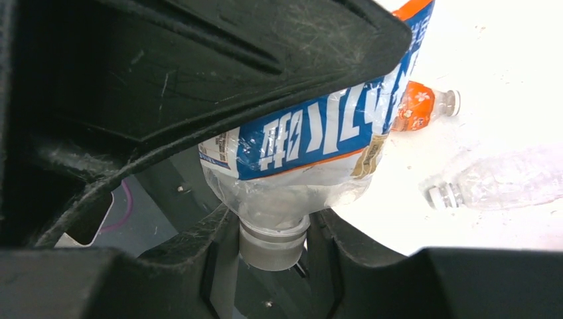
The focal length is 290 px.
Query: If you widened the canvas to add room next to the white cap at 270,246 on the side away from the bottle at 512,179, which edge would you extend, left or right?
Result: left
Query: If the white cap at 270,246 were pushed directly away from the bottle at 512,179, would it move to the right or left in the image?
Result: left
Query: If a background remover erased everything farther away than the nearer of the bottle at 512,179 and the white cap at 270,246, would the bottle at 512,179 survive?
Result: no
